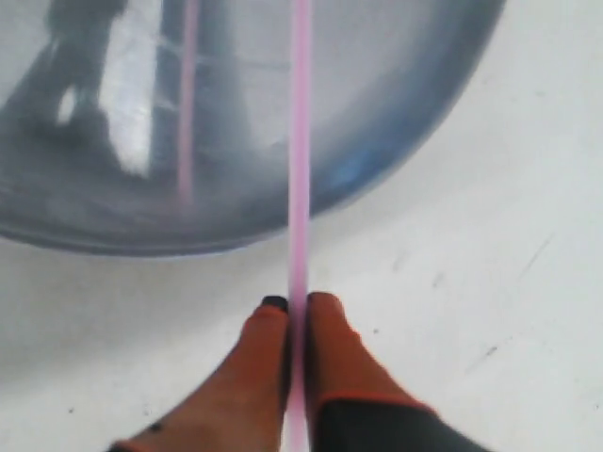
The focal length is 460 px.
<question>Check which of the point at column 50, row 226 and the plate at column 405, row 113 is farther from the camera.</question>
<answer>the plate at column 405, row 113</answer>
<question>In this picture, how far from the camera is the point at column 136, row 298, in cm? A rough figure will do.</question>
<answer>15 cm</answer>
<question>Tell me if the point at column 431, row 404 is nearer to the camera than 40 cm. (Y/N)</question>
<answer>Y</answer>
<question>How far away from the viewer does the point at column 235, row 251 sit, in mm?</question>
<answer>161 mm</answer>
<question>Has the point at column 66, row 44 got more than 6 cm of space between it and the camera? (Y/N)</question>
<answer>Y</answer>
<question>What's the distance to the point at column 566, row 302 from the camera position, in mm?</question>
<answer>255 mm</answer>
